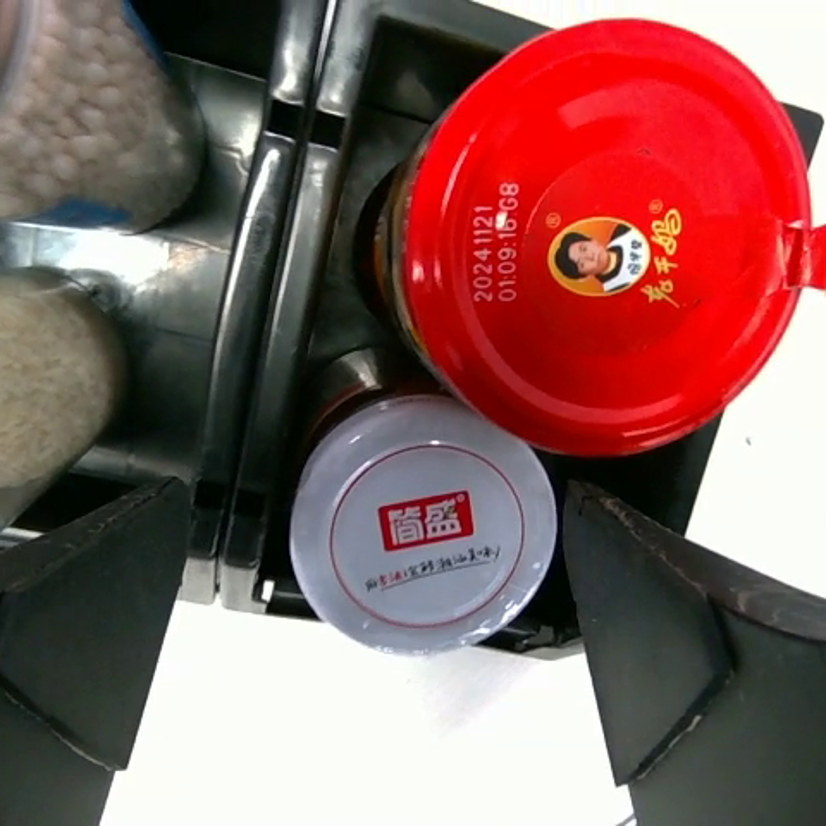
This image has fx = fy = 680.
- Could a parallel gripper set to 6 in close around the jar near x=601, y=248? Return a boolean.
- true
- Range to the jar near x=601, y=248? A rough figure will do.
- 4 in
